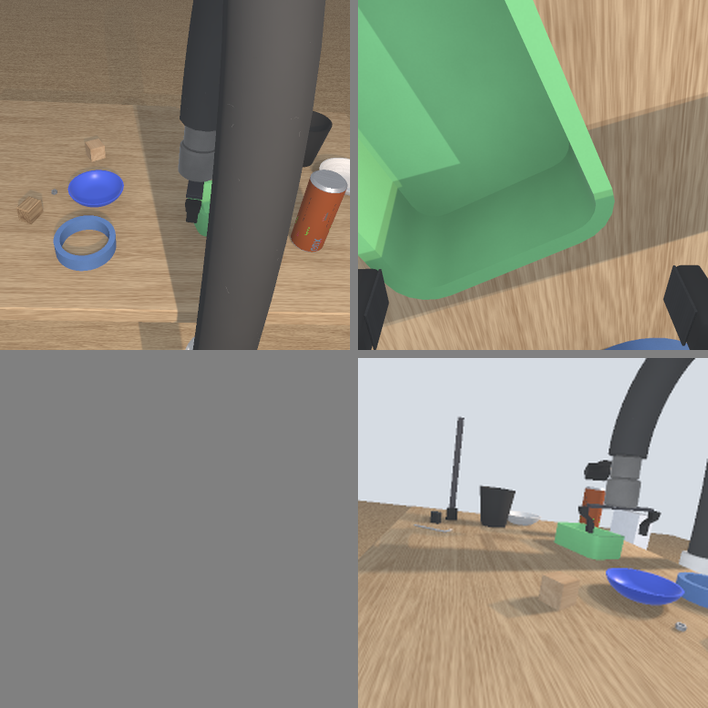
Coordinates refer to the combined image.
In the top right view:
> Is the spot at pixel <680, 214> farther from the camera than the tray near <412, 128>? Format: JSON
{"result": true}
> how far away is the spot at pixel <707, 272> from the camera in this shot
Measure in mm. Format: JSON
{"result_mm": 242}
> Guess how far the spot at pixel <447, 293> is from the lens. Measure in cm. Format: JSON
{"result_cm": 15.8}
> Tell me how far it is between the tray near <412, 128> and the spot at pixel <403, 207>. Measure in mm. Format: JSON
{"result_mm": 35}
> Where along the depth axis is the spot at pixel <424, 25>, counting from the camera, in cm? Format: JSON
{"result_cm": 14.6}
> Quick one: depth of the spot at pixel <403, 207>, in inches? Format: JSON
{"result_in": 7.0}
